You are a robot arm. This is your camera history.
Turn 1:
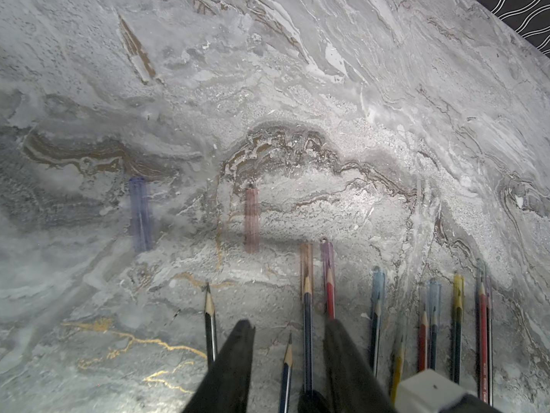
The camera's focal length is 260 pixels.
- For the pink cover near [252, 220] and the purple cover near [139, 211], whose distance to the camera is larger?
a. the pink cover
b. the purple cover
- a
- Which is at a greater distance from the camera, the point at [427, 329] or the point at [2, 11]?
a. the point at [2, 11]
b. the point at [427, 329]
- b
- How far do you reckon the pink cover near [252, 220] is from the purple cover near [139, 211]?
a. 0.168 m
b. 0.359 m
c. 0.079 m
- c
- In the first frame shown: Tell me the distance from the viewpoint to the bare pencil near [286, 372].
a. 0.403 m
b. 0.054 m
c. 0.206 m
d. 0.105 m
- c
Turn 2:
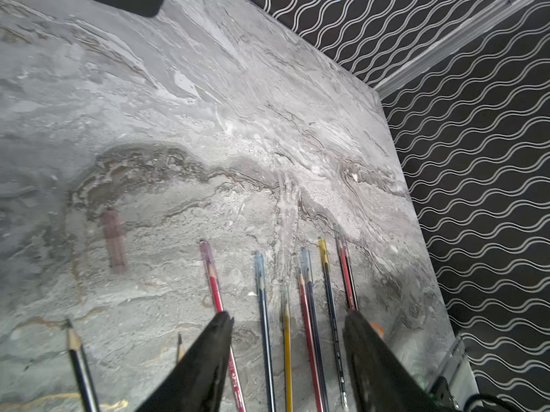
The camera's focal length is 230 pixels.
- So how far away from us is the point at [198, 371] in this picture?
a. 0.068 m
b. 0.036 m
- a
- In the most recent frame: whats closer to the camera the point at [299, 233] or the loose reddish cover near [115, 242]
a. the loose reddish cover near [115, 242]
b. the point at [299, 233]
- a
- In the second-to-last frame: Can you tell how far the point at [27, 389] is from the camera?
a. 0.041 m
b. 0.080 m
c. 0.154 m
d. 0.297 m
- c
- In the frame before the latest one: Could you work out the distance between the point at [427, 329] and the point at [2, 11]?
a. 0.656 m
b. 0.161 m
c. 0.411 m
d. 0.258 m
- c
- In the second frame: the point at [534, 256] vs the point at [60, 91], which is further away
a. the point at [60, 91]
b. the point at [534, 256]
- b
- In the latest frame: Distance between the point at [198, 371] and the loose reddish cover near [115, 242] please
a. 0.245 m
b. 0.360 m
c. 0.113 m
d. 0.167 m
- d
